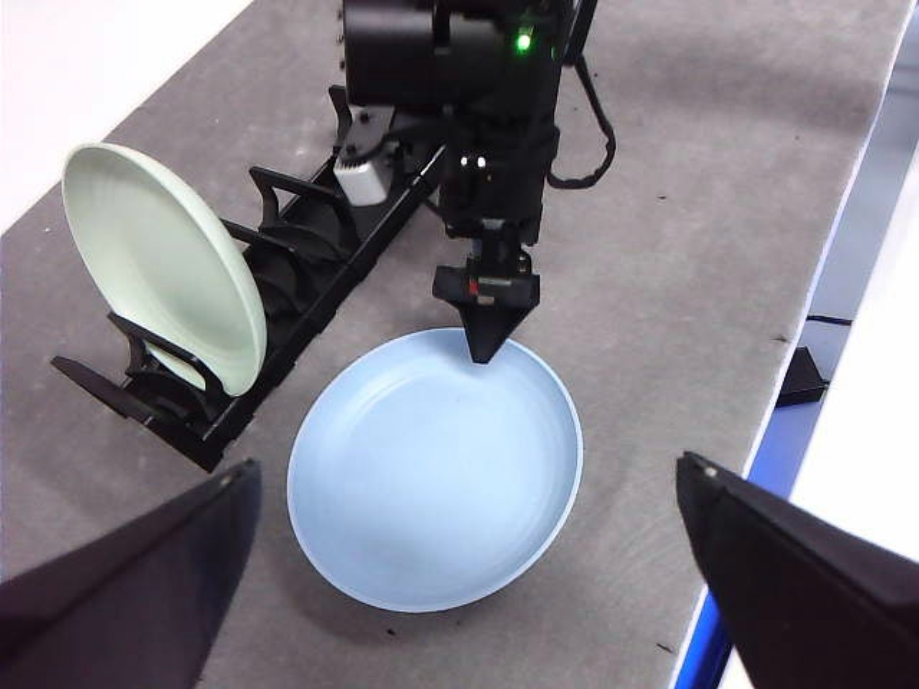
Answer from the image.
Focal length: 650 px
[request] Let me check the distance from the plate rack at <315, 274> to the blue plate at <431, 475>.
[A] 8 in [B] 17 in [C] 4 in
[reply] A
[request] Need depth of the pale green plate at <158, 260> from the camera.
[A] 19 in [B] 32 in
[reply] A
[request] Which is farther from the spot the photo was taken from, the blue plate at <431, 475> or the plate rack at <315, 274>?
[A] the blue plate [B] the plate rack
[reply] B
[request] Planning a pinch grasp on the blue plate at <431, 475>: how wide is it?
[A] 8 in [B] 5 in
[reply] A
